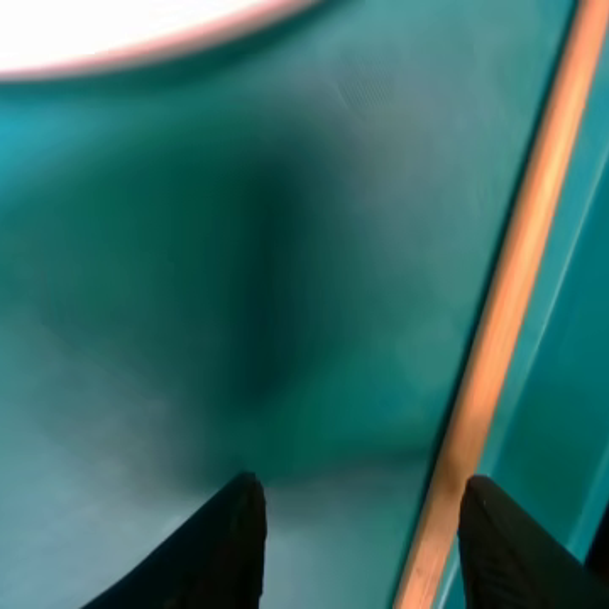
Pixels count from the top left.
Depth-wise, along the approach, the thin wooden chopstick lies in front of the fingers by 3.2 cm.
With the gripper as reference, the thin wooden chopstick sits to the right.
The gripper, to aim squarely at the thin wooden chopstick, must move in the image up.
